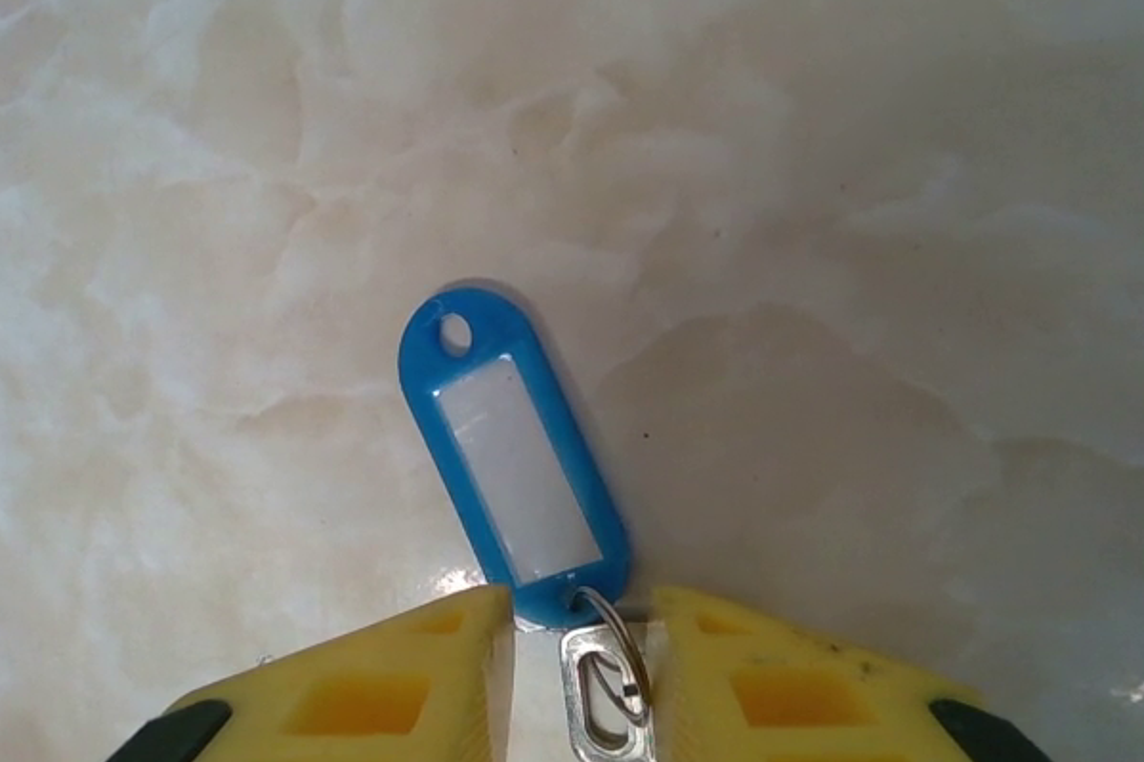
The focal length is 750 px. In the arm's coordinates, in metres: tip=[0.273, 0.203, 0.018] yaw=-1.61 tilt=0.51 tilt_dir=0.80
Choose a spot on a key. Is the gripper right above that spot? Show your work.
Key: at (522, 465)
Where the gripper would land: (604, 595)
Error right in the picture ≈ -0.013 m
Error up in the picture ≈ 0.017 m
Picture right, in the arm's axes = (cos(yaw), sin(yaw)) = (cos(-1.61), sin(-1.61)) = (-0.039, -0.999)
Picture up, in the arm's axes = (-sin(yaw), cos(yaw)) = (0.999, -0.039)
Move = error right × picture right + error up × picture up = -0.013 × (-0.039, -0.999) + 0.017 × (0.999, -0.039) = (0.017, 0.012) m
Goal = tip + move = (0.273, 0.203) + (0.017, 0.012) = (0.290, 0.215) m
Distance to move = √(0.017² + 0.012²) = 0.021 m
Lined up (within 0.02 m)? 0.021 ≥ 0.02, so no
